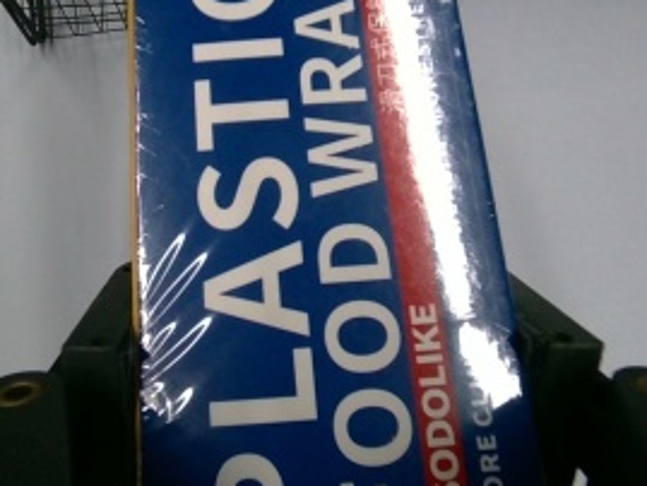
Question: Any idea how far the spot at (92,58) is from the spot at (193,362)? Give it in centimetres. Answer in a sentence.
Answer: The actual distance between the spot at (92,58) and the spot at (193,362) is close to 24.1 cm.

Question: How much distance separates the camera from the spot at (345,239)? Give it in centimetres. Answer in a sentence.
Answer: The spot at (345,239) is at a depth of 7.9 cm.

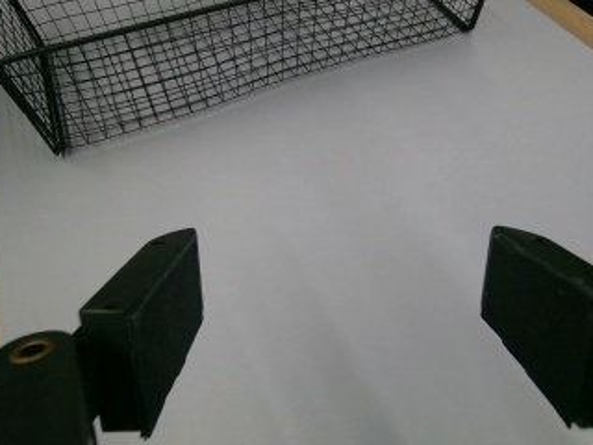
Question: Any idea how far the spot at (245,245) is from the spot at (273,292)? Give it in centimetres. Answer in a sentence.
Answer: The actual distance between the spot at (245,245) and the spot at (273,292) is close to 3.6 cm.

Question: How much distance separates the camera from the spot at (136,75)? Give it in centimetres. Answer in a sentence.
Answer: The spot at (136,75) is at a depth of 34.2 cm.

